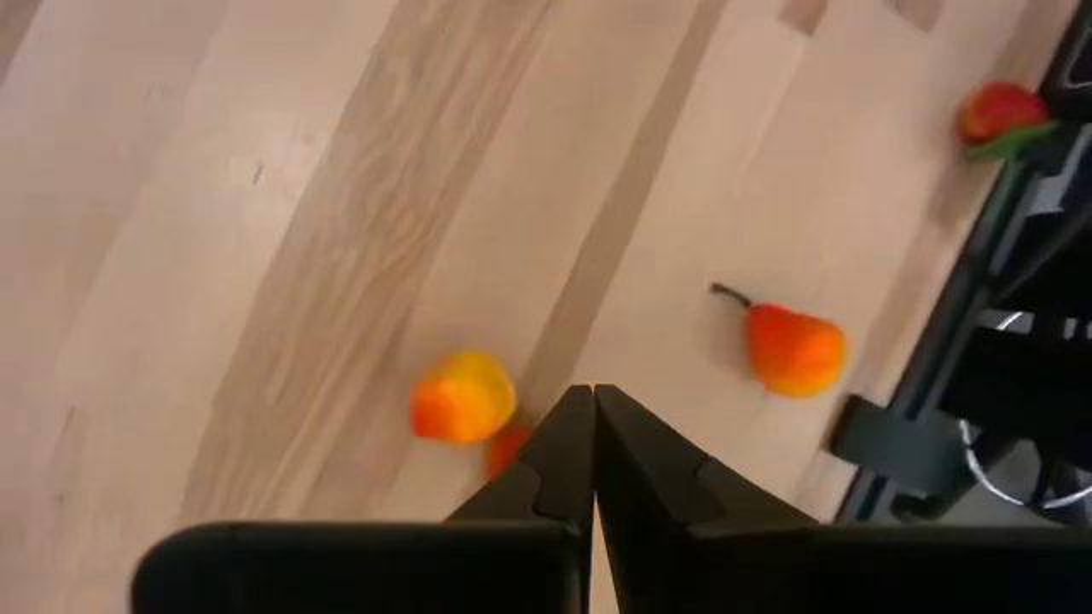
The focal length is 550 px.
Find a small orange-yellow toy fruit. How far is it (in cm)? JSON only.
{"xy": [464, 394], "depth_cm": 16.4}
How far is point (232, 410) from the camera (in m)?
0.175
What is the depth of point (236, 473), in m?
0.177
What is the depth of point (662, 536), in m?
0.063
